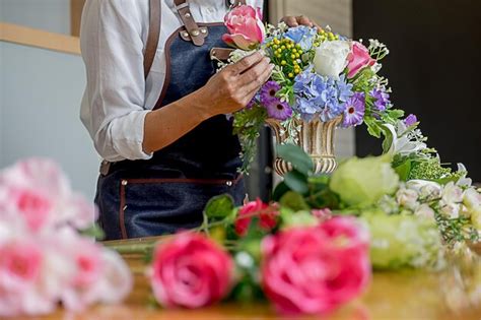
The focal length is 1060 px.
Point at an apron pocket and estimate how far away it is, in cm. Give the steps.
Pixel: (167, 203)
Endpoints: (119, 214), (243, 186)
Apparent size = √((243 − 119)² + (214 − 186)²) = 127 px
Physical size ≈ 25.4 cm
Depth = focal length × physical size / apparent size = 1060 × 25.4 / 127 = 212.0 cm
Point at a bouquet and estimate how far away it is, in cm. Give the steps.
Pixel: (308, 79)
Endpoints: (229, 59), (402, 112)
Apparent size = √((402 − 229)² + (112 − 59)²) = 181 px
Physical size ≈ 32.8 cm
Depth = focal length × physical size / apparent size = 1060 × 32.8 / 181 = 192.1 cm
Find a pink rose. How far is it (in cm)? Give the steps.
Pixel: (316, 266)
Endpoints: (262, 284), (367, 248)
Apparent size = √((367 − 262)² + (284 − 248)²) = 111 px
Physical size ≈ 10.9 cm
Depth = focal length × physical size / apparent size = 1060 × 10.9 / 111 = 104.1 cm
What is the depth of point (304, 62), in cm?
192.3
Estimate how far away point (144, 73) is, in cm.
208.5
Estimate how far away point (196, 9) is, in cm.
218.3
